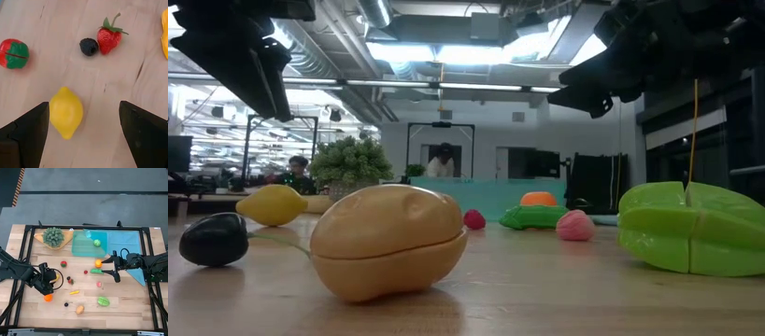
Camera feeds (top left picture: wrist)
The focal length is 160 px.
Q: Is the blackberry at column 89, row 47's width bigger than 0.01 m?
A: yes
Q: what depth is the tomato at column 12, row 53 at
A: roughly 0.205 m
